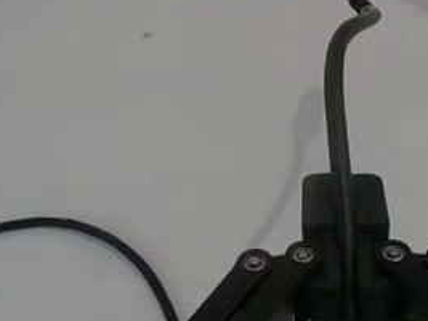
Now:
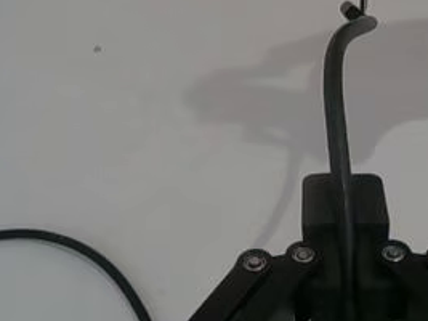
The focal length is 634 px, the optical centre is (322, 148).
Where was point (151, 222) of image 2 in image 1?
[178, 217]
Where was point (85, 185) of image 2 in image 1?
[114, 175]
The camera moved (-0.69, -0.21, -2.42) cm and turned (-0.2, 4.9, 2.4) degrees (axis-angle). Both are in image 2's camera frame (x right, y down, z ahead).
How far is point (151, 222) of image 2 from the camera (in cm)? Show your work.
Match in image 1: (178, 217)
Lens distortion: small
Without the rotation = (178, 217) rotated by (0.2, -4.9, -2.4) degrees = (123, 224)
Parallax in x = 123 - 151 = -28 px
Pixels from centre = 123 - 322 = -199 px
Depth = (focal length * move right - pixels from centre * move ahead) / parallax = (634 * (-0.69) - (-199) * (-2.42)) / (-28) = (-437.46 - 481.58) / (-28) = -919.04 / (-28) = 32.8 cm
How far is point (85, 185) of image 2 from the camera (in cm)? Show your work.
Match in image 1: (114, 175)
Lens distortion: small
Without the rotation = (114, 175) rotated by (0.2, -4.9, -2.4) degrees = (53, 184)
Parallax in x = 53 - 85 = -32 px
Pixels from centre = 53 - 322 = -269 px
Depth = (focal length * move right - pixels from centre * move ahead) / parallax = (634 * (-0.69) - (-269) * (-2.42)) / (-32) = (-437.46 - 650.98) / (-32) = -1088.44 / (-32) = 34.0 cm
